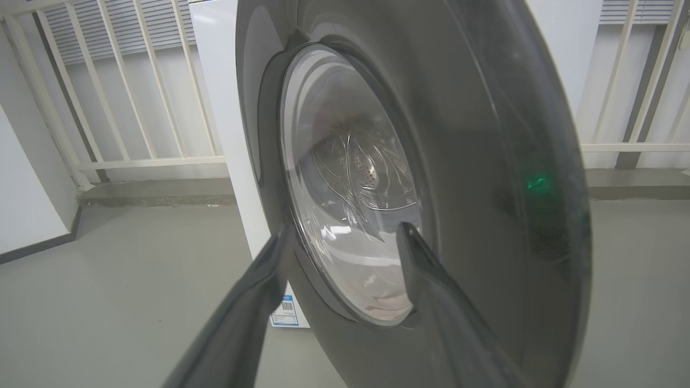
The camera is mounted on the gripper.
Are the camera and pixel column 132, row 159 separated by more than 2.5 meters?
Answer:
No.
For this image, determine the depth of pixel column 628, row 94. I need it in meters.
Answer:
1.164 meters.
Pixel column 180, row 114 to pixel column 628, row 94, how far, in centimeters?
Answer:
213.6 centimeters.
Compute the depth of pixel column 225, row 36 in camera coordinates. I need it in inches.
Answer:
15.6 inches.
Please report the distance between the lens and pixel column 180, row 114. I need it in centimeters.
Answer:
126.2 centimeters.
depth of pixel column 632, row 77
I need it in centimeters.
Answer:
113.4 centimeters.
